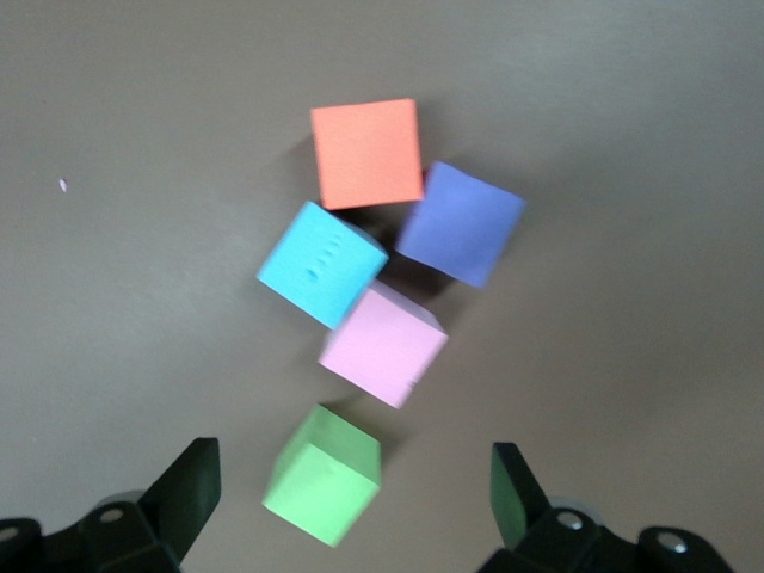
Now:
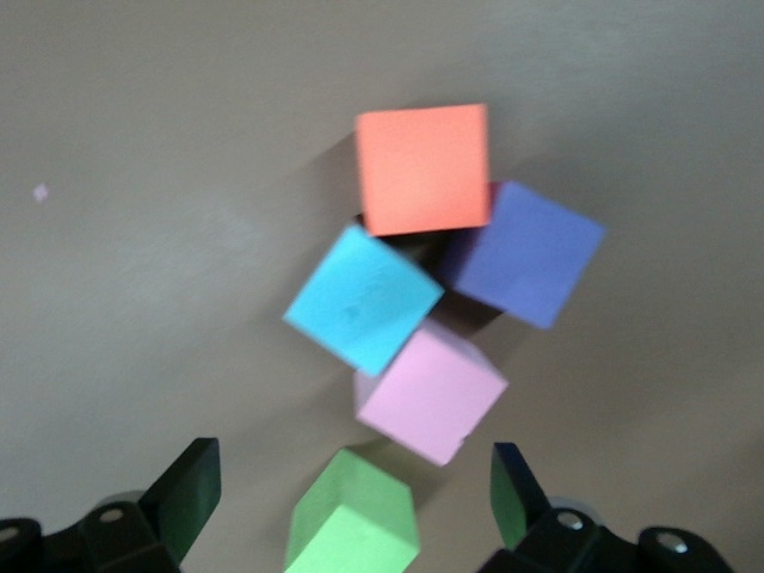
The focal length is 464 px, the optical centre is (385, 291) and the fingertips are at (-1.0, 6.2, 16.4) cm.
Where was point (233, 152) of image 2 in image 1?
[218, 147]
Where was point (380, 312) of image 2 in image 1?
[335, 273]
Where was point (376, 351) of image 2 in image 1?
[333, 307]
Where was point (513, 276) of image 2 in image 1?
[448, 242]
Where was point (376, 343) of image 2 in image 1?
[333, 300]
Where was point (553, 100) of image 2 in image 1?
[487, 96]
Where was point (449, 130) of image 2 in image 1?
[386, 120]
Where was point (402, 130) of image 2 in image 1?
[347, 121]
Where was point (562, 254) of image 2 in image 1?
[488, 223]
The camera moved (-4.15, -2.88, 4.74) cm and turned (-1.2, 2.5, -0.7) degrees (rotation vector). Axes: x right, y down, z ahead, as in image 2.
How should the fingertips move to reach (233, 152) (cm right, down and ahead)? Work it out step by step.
Match in image 1: (218, 147)
Lens distortion: small
Without the rotation = (218, 147) rotated by (1.2, -2.5, 0.7) degrees = (195, 132)
Disparity in x = 195 - 233 = -38 px
Pixels from centre = 195 - 385 = -190 px
Depth = (focal length * move right - pixels from centre * move ahead) / disparity = (464 * (-4.15) - (-190) * 4.74) / (-38) = (-1925.6 - (-900.6)) / (-38) = -1025 / (-38) = 27.0 cm
Right of the camera = (x - centre x) * depth / focal length = (233 - 385) * 27.0 / 464 = -8.8 cm
Down from the camera = (y - centre y) * depth / focal length = (152 - 291) * 27.0 / 464 = -8.1 cm
Offset = (right, down, depth) - fingertips = (-8.8, -8.1, 27.0) - (-1.0, 6.2, 16.4) = (-7.8, -14.3, 10.6) cm
If I closed now, would that point be between the fingertips? no
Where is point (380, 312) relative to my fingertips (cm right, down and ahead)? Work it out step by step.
Match in image 1: (335, 273)
Lens distortion: small
Without the rotation = (335, 273) rotated by (1.2, -2.5, 0.7) degrees = (315, 262)
Disparity in x = 315 - 380 = -65 px
Pixels from centre = 315 - 385 = -70 px
Depth = (focal length * move right - pixels from centre * move ahead) / disparity = (464 * (-4.15) - (-70) * 4.74) / (-65) = (-1925.6 - (-331.8)) / (-65) = -1593.8 / (-65) = 24.5 cm
Right of the camera = (x - centre x) * depth / focal length = (380 - 385) * 24.5 / 464 = -0.3 cm
Down from the camera = (y - centre y) * depth / focal length = (312 - 291) * 24.5 / 464 = 1.1 cm
Offset = (right, down, depth) - fingertips = (-0.3, 1.1, 24.5) - (-1.0, 6.2, 16.4) = (0.7, -5.1, 8.1) cm
If I closed now, would that point be between the fingertips? no
